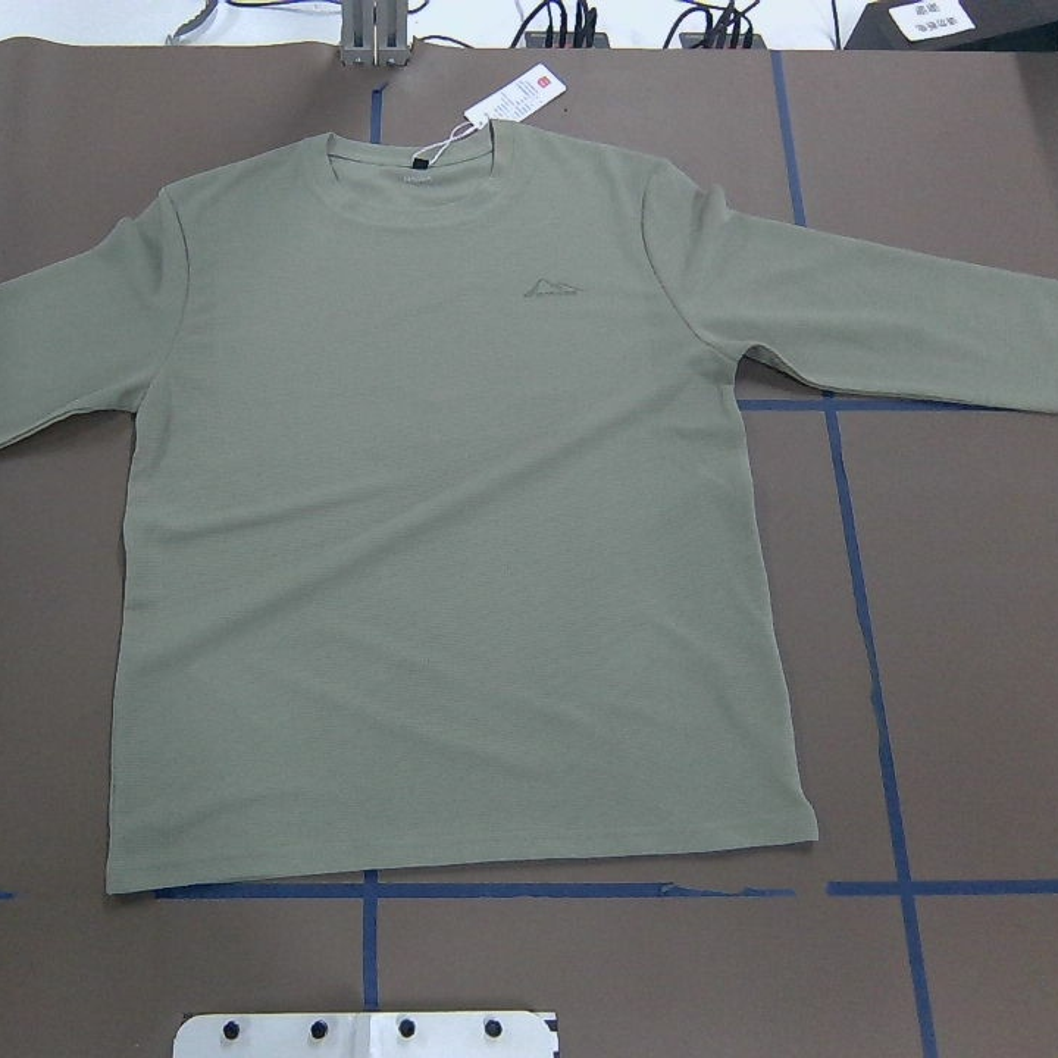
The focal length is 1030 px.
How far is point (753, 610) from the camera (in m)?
0.83
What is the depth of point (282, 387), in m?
0.91
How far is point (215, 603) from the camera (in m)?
0.83
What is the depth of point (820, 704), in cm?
81.1
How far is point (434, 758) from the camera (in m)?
0.79
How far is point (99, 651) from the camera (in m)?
0.82
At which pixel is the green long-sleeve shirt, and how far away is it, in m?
(443, 554), 0.852 m
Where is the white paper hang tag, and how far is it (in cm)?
(532, 91), 102.3 cm
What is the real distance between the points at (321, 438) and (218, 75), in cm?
41.5
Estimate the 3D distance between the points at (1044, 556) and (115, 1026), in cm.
81.8
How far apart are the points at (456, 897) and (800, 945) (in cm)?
25.1
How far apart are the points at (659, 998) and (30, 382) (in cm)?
70.6
